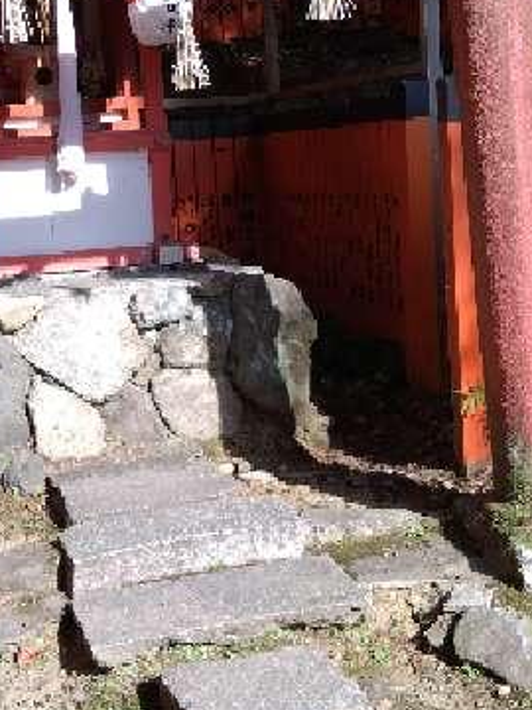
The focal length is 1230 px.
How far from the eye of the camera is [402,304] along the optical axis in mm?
8413

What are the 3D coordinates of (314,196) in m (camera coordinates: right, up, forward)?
(0.40, 1.32, 10.24)

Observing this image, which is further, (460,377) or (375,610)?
(460,377)

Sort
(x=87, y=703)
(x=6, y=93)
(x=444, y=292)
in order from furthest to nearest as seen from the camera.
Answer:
(x=6, y=93) → (x=444, y=292) → (x=87, y=703)

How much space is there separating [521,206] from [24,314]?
3358mm

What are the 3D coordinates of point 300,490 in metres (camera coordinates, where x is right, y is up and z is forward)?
(0.19, -0.77, 7.08)

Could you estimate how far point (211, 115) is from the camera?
1208cm

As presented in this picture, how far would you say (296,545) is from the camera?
6162mm

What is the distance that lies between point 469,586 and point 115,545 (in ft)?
5.55

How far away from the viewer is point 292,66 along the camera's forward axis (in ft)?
49.8

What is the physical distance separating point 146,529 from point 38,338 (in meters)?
2.05

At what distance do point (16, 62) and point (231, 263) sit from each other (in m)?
2.27

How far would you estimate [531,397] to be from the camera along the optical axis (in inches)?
232

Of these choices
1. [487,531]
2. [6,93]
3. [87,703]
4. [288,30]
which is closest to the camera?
[87,703]

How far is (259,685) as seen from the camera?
497 centimetres

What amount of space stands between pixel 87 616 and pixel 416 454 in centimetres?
273

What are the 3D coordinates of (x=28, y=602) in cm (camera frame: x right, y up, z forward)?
(-113, -117, 585)

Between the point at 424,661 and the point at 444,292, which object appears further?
the point at 444,292

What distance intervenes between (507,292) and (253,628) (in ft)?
6.37

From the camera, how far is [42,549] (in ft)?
21.1

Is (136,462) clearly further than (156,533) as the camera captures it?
Yes

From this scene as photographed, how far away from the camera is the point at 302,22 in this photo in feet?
53.7

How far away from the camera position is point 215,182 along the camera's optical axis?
12.0 meters
